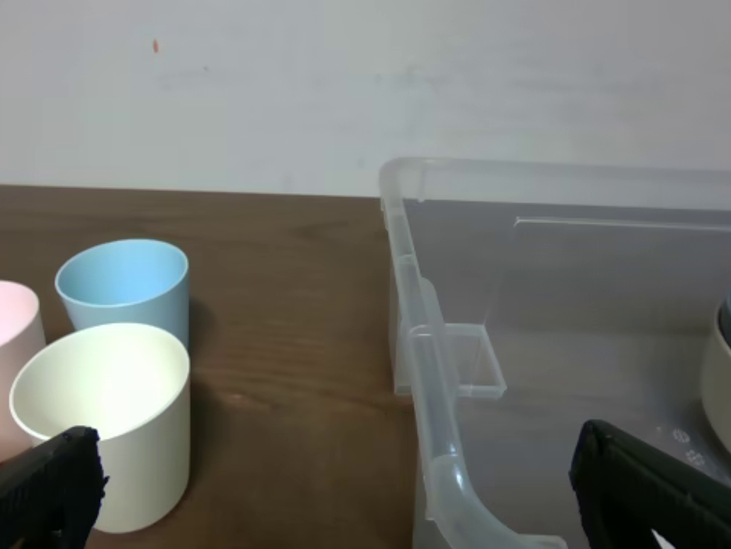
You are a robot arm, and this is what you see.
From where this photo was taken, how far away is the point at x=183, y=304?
I'd estimate 305 millimeters.
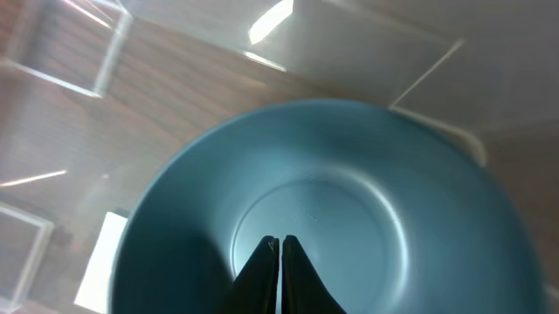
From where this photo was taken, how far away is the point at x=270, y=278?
I'd estimate 73 millimeters.
